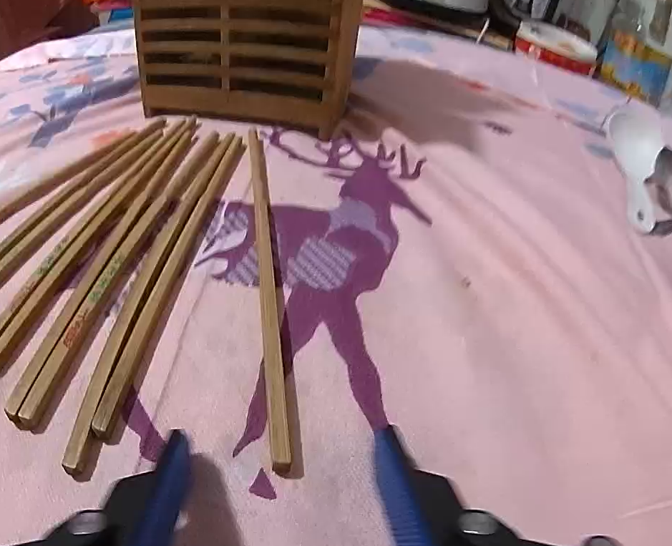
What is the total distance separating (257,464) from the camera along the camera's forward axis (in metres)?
0.117

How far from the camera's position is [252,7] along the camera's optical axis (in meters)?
0.233

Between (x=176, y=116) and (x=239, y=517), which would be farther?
(x=176, y=116)

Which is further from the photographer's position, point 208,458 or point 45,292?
point 45,292

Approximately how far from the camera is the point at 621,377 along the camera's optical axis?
152 mm

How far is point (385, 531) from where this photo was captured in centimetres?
10.6

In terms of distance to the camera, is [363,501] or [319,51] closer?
[363,501]

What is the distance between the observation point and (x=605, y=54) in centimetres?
51.7

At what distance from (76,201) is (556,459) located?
243mm

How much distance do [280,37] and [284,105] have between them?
0.151 feet

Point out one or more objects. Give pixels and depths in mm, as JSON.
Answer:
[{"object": "pink deer-print cloth", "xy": [498, 371], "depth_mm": 150}, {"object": "wooden holder", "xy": [247, 34], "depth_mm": 246}, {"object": "white spoon", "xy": [633, 149], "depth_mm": 332}]

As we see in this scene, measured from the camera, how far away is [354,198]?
0.726ft

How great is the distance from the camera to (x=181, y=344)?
0.478 ft

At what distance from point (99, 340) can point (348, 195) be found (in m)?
0.138

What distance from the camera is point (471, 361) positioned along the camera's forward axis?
15.2cm

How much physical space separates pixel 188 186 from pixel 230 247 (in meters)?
0.060

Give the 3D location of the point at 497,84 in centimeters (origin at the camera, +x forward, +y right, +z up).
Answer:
(40.8, 17.0, 19.7)

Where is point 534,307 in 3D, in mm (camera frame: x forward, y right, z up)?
(176, 86, -13)
